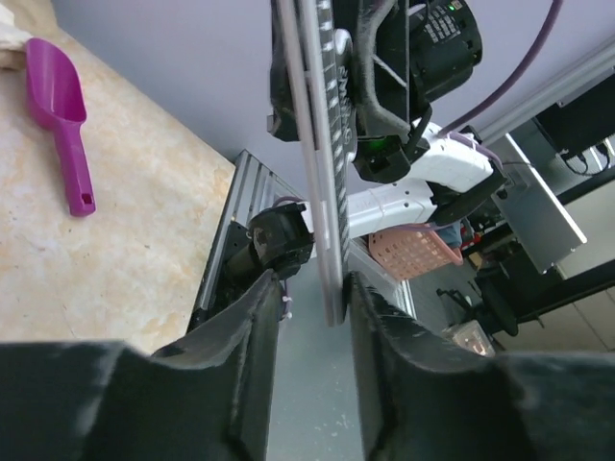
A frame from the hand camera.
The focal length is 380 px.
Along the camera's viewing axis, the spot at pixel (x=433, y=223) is 56 cm out.
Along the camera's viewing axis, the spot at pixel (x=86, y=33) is 62 cm out.
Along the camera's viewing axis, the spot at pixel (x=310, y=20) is 10 cm out.
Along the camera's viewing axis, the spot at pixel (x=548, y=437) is 4 cm out.
